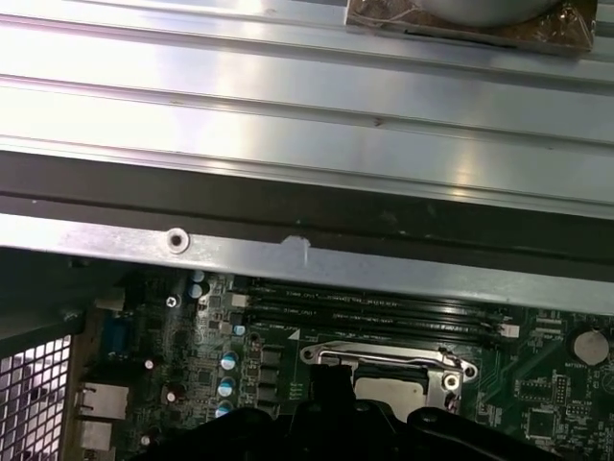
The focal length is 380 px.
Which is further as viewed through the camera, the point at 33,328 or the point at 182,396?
the point at 182,396

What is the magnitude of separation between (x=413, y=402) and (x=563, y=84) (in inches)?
8.96

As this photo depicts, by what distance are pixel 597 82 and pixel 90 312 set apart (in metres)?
0.340

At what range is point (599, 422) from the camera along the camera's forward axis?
219mm

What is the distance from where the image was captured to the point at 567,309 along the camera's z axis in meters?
0.073

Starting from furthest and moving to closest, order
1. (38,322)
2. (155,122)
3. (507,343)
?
1. (155,122)
2. (507,343)
3. (38,322)

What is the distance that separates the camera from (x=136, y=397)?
0.673ft

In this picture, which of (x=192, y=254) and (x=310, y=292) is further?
(x=310, y=292)

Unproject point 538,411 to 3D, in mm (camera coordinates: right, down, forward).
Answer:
(136, 103, 219)

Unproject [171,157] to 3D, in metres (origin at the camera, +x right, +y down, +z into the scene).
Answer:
(-0.086, -0.050, 0.246)

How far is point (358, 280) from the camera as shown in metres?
0.073

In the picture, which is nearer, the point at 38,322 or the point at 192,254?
the point at 192,254

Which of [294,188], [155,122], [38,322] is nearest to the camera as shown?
[294,188]

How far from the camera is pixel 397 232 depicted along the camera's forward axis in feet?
0.234

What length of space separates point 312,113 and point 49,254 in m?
0.179

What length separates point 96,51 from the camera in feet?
0.808

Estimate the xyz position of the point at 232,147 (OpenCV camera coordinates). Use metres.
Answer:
(-0.047, -0.056, 0.246)

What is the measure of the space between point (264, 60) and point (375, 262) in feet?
0.710

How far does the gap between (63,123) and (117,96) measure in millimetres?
39

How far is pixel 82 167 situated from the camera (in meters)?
0.072

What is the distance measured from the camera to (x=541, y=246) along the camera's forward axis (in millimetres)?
72

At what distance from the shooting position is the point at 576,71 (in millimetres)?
250

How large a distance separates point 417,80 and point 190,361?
22.7 cm
